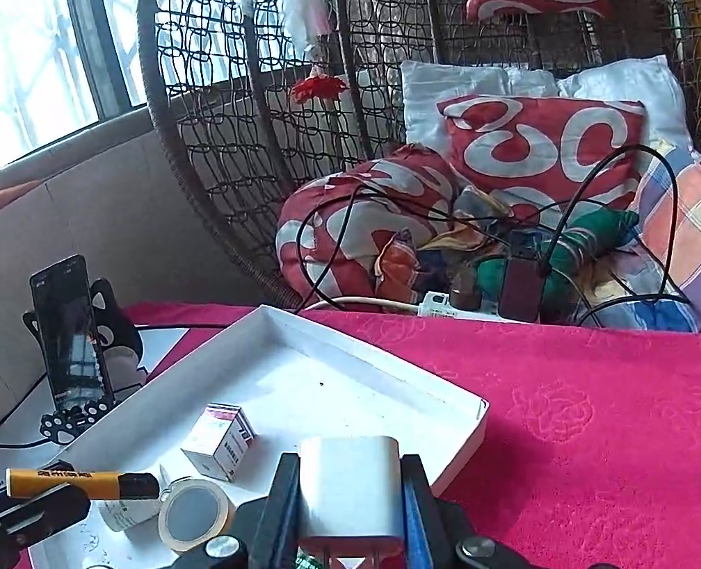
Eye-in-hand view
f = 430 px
In camera coordinates, the small red-and-white box @ [222, 440] has a depth of 11.1 inches.
In camera coordinates, the tape roll @ [195, 513] has a depth of 8.5 inches.
In this image, the depth of the wicker hanging chair @ [494, 58] is roughly 31.9 inches.
Looking at the white bottle @ [122, 513] and the white plug charger @ [351, 496], the one further back is the white bottle.
